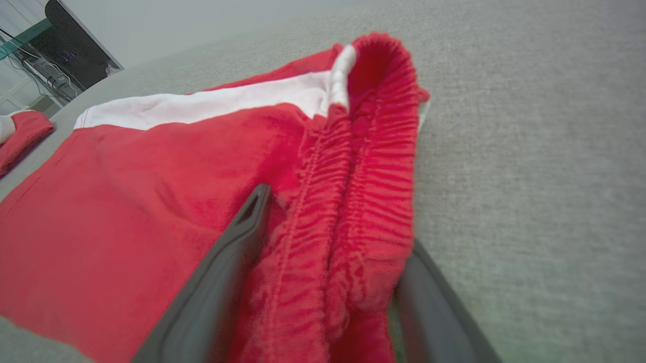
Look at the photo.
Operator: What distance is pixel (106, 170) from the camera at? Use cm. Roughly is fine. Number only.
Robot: 16
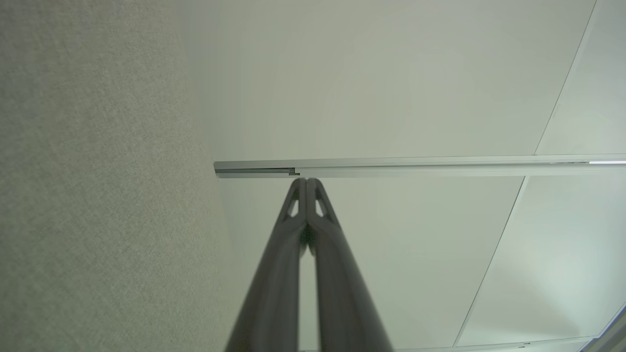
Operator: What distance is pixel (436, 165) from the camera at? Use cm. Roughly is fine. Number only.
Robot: 73
